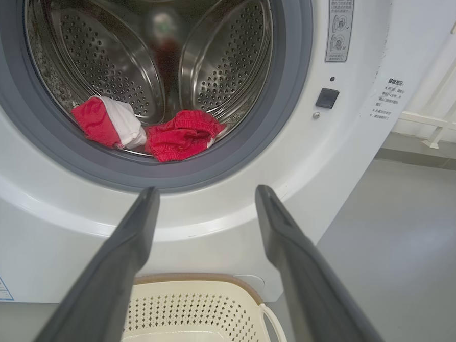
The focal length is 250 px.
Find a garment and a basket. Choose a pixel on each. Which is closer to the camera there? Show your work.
Garment: at (180, 138), depth ≈ 38.7 cm
Basket: at (196, 308), depth ≈ 47.9 cm
Comparison: 38.7 < 47.9
Answer: garment
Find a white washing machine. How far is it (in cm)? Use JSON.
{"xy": [30, 190], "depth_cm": 32.3}
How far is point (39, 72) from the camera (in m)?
0.316
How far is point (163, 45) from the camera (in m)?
0.559
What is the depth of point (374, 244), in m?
0.809
